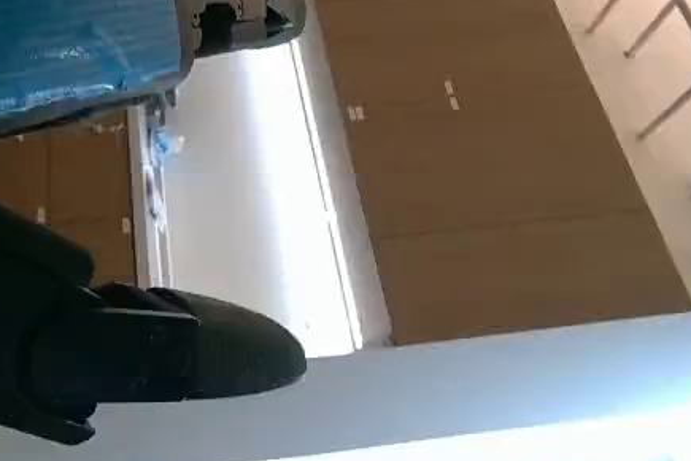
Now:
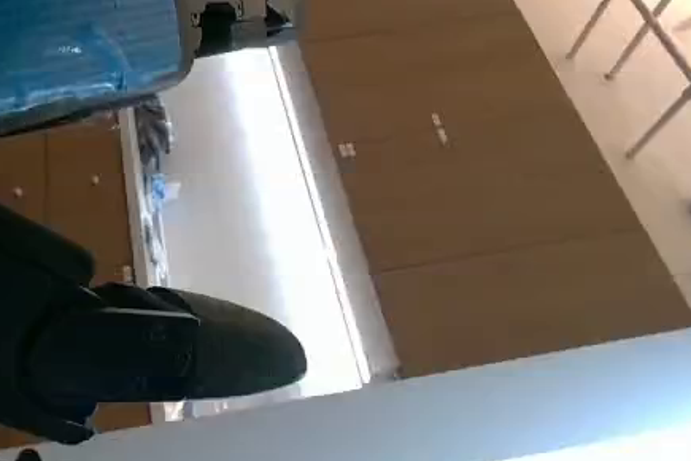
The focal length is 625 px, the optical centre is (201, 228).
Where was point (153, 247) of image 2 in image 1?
[153, 200]
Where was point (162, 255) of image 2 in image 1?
[162, 209]
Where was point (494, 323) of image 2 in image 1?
[491, 296]
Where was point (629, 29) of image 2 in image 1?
[655, 5]
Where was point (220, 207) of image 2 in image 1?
[223, 164]
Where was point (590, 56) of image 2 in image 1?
[611, 31]
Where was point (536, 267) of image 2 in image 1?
[537, 243]
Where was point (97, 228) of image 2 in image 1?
[98, 178]
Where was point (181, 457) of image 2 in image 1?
[172, 410]
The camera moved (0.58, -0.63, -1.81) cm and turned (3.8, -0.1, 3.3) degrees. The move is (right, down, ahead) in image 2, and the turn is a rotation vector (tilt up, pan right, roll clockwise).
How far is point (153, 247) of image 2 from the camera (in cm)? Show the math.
Same point in image 1: (153, 200)
Lens distortion: small
With the camera's turn undone = (153, 200) rotated by (-3.8, 0.1, -3.3) degrees = (154, 244)
Parallax in y = 244 − 247 = -3 px, too small to triangulate
Depth ≈ 209.3 cm
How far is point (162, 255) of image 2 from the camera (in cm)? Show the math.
Same point in image 1: (162, 209)
Lens distortion: small
With the camera's turn undone = (162, 209) rotated by (-3.8, 0.1, -3.3) degrees = (163, 253)
Parallax in y = 253 − 255 = -2 px, too small to triangulate
Depth ≈ 220.1 cm
